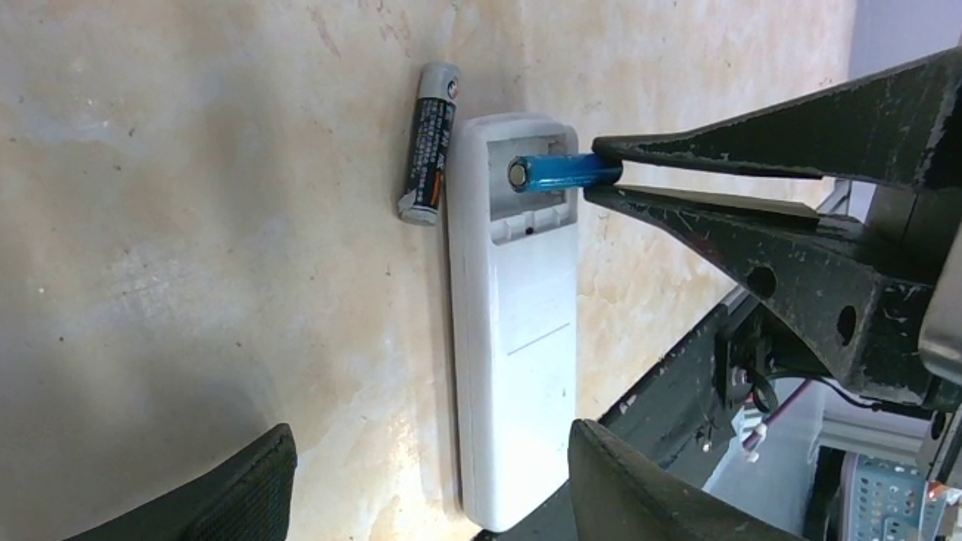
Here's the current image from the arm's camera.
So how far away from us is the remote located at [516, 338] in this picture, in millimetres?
198 mm
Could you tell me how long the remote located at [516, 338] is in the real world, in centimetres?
13.3 cm
